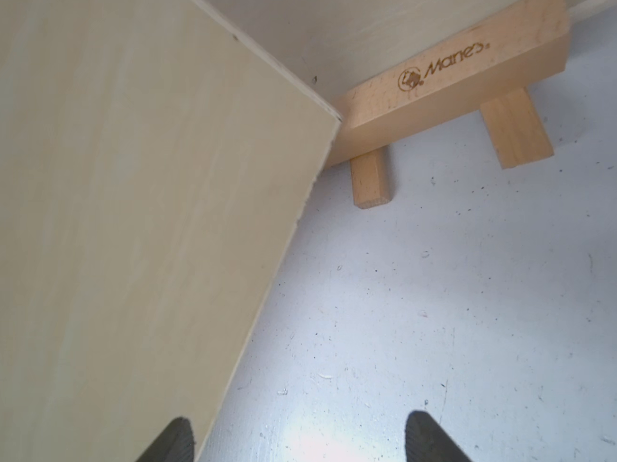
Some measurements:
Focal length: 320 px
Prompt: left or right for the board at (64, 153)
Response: The answer is left.

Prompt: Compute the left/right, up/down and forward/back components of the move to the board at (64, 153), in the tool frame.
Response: Move the gripper 8.2 centimetres to the left, 6.5 centimetres up and 5.8 centimetres forward.

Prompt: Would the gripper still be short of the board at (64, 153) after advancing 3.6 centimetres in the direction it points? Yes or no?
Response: Yes.

